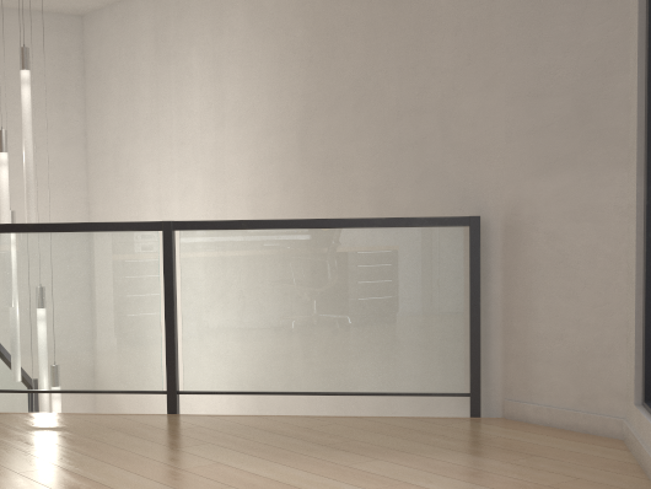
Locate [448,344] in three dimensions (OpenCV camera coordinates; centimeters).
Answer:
(62, 50, 543)

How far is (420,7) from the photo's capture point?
19.1 ft

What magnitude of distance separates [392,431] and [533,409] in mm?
709

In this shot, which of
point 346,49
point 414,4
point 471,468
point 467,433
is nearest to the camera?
point 471,468

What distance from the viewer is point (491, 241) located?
543 centimetres

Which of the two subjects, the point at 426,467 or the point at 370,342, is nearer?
the point at 426,467

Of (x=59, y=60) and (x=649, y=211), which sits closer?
(x=649, y=211)

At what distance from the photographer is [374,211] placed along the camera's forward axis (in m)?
6.15

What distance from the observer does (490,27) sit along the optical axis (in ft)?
17.8

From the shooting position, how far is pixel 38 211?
883 centimetres

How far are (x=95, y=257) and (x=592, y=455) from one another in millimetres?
2715

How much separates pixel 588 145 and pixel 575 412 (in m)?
1.22

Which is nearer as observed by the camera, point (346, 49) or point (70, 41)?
point (346, 49)

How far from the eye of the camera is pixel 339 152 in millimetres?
6388

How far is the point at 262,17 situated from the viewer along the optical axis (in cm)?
699

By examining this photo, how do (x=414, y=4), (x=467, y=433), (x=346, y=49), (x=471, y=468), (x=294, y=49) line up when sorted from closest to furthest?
1. (x=471, y=468)
2. (x=467, y=433)
3. (x=414, y=4)
4. (x=346, y=49)
5. (x=294, y=49)

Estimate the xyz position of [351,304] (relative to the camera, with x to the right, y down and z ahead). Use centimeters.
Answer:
(13, 30, 549)

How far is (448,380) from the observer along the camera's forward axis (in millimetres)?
5439

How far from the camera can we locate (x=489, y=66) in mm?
5427

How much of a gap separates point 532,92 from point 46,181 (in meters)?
4.89

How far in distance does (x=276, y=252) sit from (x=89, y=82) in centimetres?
408

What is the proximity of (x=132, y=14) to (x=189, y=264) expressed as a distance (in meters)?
3.41

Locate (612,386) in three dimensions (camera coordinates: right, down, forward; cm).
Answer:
(128, 64, 486)
